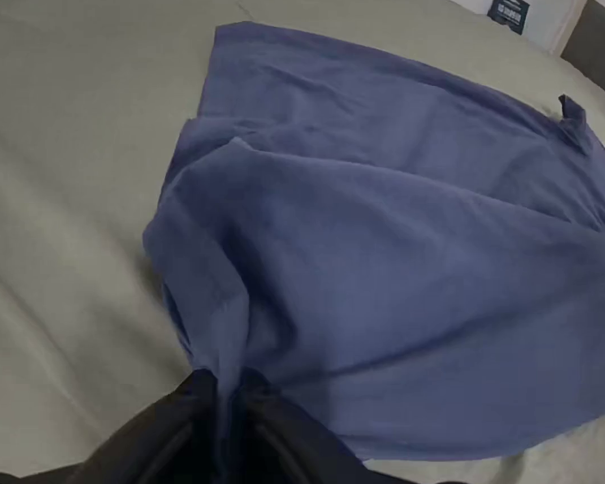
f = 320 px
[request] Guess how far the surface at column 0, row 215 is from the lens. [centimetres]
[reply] Roughly 12.3 centimetres from the viewpoint.
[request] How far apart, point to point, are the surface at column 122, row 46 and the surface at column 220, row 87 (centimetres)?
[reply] Estimated: 12.8 centimetres.
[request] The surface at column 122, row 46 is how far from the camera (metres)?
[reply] It's about 0.227 metres away.
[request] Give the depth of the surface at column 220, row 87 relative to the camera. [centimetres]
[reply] The camera is 20.7 centimetres from the surface at column 220, row 87.
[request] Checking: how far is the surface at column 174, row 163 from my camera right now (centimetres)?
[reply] 16.4 centimetres or so.
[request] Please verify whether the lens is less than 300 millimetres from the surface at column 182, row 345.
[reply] Yes.
